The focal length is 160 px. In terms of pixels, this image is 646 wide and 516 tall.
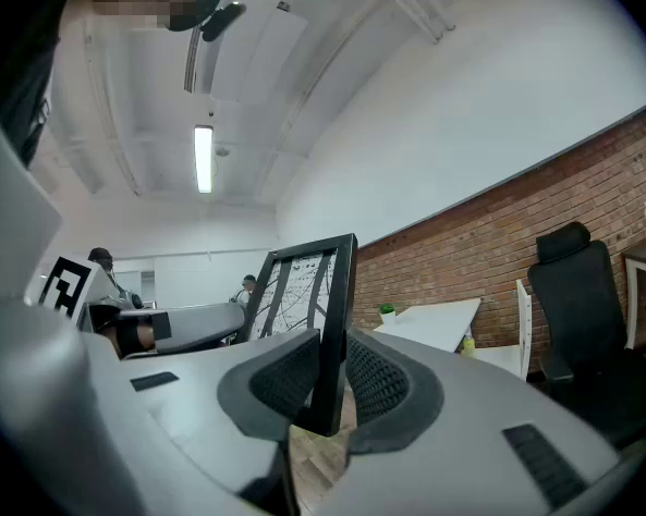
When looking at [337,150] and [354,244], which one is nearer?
[354,244]

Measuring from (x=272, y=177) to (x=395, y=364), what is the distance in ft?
10.187

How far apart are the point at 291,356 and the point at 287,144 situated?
2591 millimetres

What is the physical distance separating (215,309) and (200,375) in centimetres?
8.0

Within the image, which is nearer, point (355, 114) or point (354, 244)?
point (354, 244)

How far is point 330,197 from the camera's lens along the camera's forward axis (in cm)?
192.9

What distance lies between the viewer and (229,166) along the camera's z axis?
218.8 cm

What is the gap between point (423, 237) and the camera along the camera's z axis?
1198 mm

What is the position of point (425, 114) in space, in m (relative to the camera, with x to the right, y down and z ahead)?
(0.770, -1.091, 0.869)

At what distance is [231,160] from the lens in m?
2.101

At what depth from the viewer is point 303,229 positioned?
2.566m

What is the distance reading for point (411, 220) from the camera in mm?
1145

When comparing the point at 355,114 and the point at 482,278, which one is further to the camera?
the point at 355,114

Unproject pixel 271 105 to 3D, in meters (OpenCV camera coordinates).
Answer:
(-0.614, -1.739, 1.429)

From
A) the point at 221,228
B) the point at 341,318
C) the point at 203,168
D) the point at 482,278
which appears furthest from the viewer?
the point at 221,228

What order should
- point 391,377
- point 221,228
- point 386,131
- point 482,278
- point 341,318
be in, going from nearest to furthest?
point 391,377 → point 341,318 → point 482,278 → point 386,131 → point 221,228

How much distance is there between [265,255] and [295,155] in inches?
78.37

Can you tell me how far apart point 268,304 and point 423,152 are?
140.3 centimetres

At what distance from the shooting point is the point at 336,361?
0.339 feet

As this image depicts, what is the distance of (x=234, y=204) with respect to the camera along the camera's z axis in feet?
10.227

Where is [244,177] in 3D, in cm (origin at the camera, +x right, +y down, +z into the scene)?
(-135.5, -135.2, 251.8)

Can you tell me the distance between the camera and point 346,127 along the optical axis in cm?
155.0

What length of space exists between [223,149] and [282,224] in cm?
181.9
